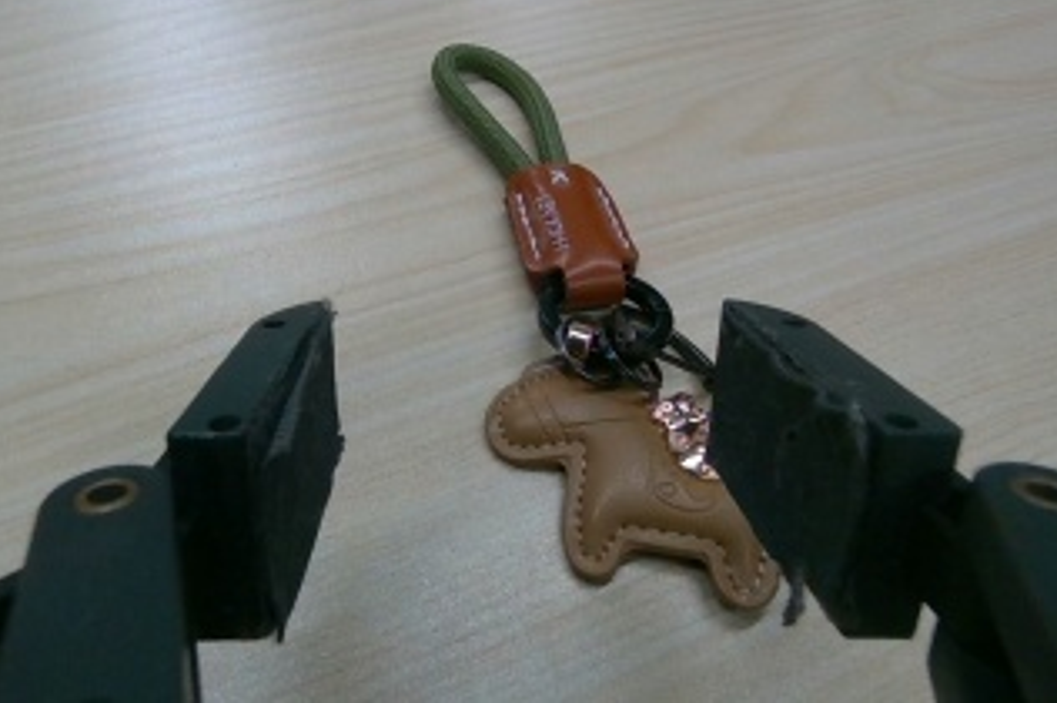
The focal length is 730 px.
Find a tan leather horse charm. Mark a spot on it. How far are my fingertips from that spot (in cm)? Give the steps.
Where the fingertips would meet: at (530, 349), depth: about 11.4 cm
Tan leather horse charm: at (573, 426), depth: about 13.1 cm
Forward = object depth - fingertip depth = 13.1 - 11.4 = 1.7 cm
Right of the fingertips: about 0.9 cm
Down from the fingertips: about 1.5 cm
Distance = sqrt(forward^2 + right^2 + down^2) = sqrt(1.7^2 + 0.9^2 + 1.5^2) = 2.4 cm
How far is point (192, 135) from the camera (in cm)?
19.3
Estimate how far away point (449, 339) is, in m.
0.151
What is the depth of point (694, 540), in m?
0.118
